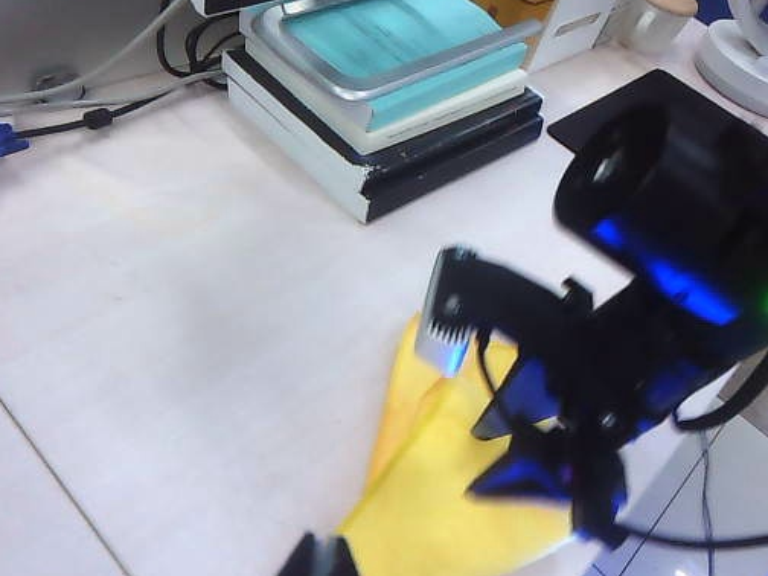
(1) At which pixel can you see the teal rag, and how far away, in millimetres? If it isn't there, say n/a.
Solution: n/a
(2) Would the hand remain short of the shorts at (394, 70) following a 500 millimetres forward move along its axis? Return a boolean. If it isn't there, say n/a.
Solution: n/a
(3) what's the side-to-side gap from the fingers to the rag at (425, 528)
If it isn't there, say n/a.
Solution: right: 29 millimetres
